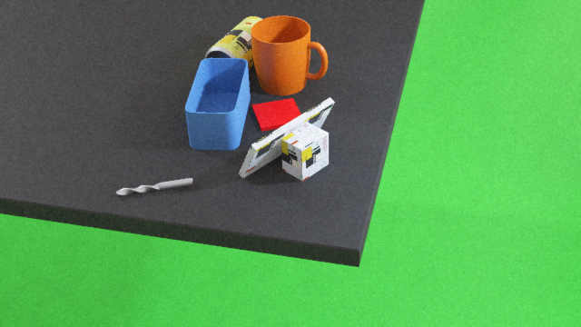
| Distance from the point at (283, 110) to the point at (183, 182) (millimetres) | 217 |
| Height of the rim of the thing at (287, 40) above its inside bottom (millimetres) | 89 |
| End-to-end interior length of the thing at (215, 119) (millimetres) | 149 |
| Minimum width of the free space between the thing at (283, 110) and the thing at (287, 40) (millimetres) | 18 |
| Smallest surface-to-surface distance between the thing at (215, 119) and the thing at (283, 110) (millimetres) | 6 |
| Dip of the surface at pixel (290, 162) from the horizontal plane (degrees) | 90 |
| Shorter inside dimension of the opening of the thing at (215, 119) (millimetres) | 69 |
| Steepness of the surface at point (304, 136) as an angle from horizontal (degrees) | 0 |
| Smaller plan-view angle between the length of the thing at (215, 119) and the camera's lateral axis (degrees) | 85 |
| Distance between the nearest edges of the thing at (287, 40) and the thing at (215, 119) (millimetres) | 17 |
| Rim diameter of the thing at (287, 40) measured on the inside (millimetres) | 87 |
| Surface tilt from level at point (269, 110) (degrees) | 0 |
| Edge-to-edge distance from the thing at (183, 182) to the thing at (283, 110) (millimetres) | 147 |
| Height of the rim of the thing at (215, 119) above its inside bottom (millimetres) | 61 |
